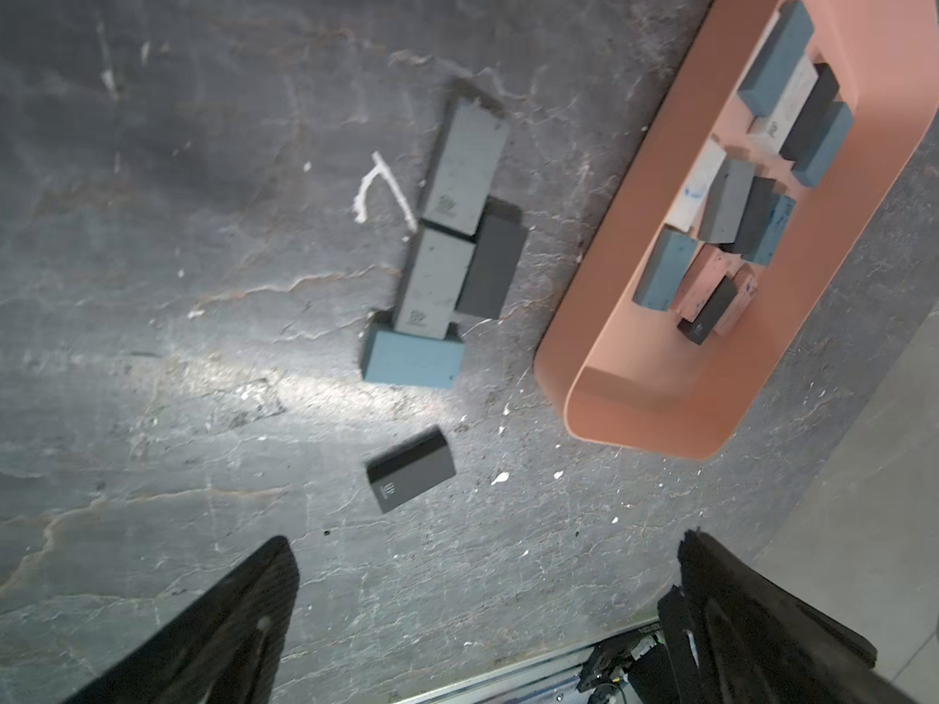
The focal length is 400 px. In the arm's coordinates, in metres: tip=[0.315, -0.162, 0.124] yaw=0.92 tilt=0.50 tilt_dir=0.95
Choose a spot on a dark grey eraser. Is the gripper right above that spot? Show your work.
Dark grey eraser: pixel (414, 466)
Spot straight below the gripper: (379, 364)
Error right in the picture ≈ 0.012 m
Error up in the picture ≈ -0.062 m
Picture right, in the arm's axes = (cos(yaw), sin(yaw)) = (cos(0.92), sin(0.92)) = (0.606, 0.796)
Picture up, in the arm's axes = (-sin(yaw), cos(yaw)) = (-0.796, 0.606)
Move = error right × picture right + error up × picture up = 0.012 × (0.606, 0.796) + (-0.062) × (-0.796, 0.606) = (0.057, -0.028) m
Target = tip + move = (0.315, -0.162) + (0.057, -0.028) = (0.372, -0.190) m
Distance to move = √(0.057² + (-0.028)²) = 0.064 m
Lined up (within 0.02 m)? 0.064 ≥ 0.02, so no
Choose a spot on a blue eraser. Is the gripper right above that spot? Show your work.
Blue eraser: pixel (833, 128)
Spot straight below the gripper: (379, 364)
Error right in the picture ≈ 0.299 m
Error up in the picture ≈ 0.088 m
Picture right, in the arm's axes = (cos(yaw), sin(yaw)) = (cos(0.92), sin(0.92)) = (0.606, 0.796)
Picture up, in the arm's axes = (-sin(yaw), cos(yaw)) = (-0.796, 0.606)
Move = error right × picture right + error up × picture up = 0.299 × (0.606, 0.796) + 0.088 × (-0.796, 0.606) = (0.111, 0.291) m
Target = tip + move = (0.315, -0.162) + (0.111, 0.291) = (0.426, 0.129) m
Distance to move = √(0.111² + 0.291²) = 0.311 m
Lined up (within 0.02 m)? 0.311 ≥ 0.02, so no
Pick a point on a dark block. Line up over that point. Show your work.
Dark block: pixel (696, 329)
Spot straight below the gripper: (379, 364)
Error right in the picture ≈ 0.214 m
Error up in the picture ≈ -0.028 m, after correcting for the viewing angle (in raw pixels, the point is above the landing spot)
Picture right, in the arm's axes = (cos(yaw), sin(yaw)) = (cos(0.92), sin(0.92)) = (0.606, 0.796)
Picture up, in the arm's axes = (-sin(yaw), cos(yaw)) = (-0.796, 0.606)
Move = error right × picture right + error up × picture up = 0.214 × (0.606, 0.796) + (-0.028) × (-0.796, 0.606) = (0.152, 0.153) m
Target = tip + move = (0.315, -0.162) + (0.152, 0.153) = (0.467, -0.009) m
Distance to move = √(0.152² + 0.153²) = 0.216 m
Lined up already (within 0.02 m)? 0.216 ≥ 0.02, so no
